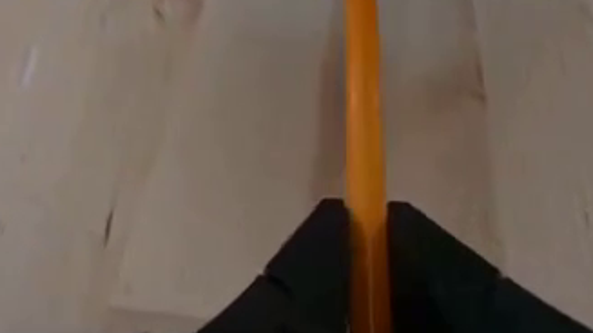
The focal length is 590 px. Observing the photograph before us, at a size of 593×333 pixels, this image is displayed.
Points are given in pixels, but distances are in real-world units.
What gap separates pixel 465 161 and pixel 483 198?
12 mm

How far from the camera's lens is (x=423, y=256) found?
81mm

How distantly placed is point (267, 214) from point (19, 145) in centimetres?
6.4

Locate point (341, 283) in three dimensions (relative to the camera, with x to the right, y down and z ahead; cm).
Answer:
(0.6, 1.5, 7.5)

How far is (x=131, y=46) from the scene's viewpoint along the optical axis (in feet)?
0.561

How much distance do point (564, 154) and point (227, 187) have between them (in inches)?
3.79

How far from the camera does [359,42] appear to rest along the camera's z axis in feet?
0.369

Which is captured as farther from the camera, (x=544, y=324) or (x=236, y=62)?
(x=236, y=62)

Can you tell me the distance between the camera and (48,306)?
126mm

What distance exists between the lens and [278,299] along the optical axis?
0.069m

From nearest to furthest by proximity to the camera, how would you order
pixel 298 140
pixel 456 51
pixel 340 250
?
1. pixel 340 250
2. pixel 298 140
3. pixel 456 51

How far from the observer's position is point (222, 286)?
13.3 centimetres

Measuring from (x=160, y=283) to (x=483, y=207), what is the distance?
8.3 centimetres

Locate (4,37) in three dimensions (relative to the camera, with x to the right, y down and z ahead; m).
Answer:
(-0.083, -0.037, 0.167)

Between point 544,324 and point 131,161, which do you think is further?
point 131,161

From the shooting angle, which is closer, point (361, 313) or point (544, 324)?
point (544, 324)

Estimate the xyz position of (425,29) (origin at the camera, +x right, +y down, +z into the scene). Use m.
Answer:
(0.042, -0.045, 0.189)

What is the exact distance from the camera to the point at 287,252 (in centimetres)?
8.3

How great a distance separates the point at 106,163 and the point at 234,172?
0.032 meters

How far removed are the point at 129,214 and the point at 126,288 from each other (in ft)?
0.061

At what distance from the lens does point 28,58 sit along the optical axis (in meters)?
0.164

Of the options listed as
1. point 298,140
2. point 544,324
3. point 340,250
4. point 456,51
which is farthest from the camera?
point 456,51

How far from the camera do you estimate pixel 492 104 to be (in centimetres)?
17.4
